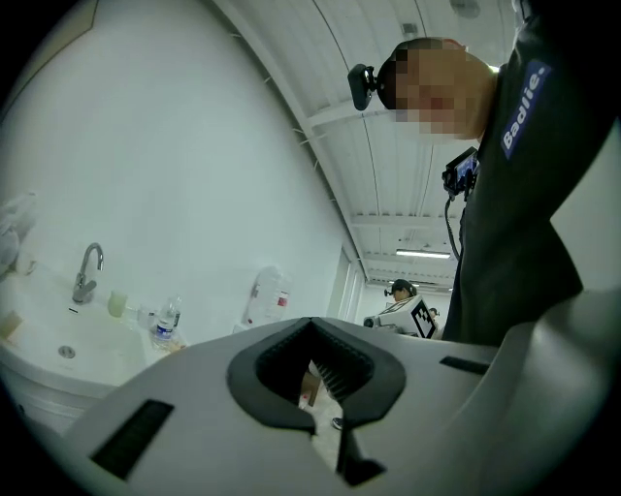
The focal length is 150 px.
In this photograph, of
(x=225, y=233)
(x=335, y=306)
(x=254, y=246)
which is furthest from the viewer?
(x=335, y=306)

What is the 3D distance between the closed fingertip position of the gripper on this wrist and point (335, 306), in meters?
3.258

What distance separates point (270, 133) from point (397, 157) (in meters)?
1.474

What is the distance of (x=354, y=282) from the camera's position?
390.7 centimetres

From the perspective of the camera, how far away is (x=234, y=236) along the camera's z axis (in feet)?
2.995

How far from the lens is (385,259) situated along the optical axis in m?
3.766

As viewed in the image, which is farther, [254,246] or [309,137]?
[309,137]

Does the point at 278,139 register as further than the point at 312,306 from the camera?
No

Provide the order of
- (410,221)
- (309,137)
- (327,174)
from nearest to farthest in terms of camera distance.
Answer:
(309,137) < (327,174) < (410,221)

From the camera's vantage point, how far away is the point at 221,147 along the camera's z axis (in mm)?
754

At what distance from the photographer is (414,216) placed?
2.250 meters

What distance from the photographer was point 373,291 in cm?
436.1

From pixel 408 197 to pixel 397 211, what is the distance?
1.282 ft

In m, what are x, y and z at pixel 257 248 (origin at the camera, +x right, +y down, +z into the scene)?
(-0.411, 0.000, 1.097)

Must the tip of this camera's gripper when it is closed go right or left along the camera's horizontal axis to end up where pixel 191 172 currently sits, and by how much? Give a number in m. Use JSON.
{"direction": "left", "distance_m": 0.668}

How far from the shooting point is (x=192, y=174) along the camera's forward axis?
63.4cm

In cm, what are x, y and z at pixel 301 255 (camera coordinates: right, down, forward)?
(-10.5, 7.6, 162.8)

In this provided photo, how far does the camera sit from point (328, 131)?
4.754 feet

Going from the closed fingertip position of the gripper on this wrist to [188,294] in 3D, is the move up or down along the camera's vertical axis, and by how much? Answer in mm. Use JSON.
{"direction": "down", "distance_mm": 204}

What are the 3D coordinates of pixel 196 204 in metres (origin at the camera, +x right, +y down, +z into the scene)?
(-0.637, -0.245, 0.680)

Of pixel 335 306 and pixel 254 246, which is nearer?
pixel 254 246

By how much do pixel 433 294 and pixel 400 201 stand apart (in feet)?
12.995

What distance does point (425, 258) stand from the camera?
3.097 metres

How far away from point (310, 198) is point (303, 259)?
748 mm

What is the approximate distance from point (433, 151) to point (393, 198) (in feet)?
3.063

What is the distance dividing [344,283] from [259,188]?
3.127 meters

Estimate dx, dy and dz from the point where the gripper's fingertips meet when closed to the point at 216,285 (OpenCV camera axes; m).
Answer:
(-0.592, 0.177, 0.699)
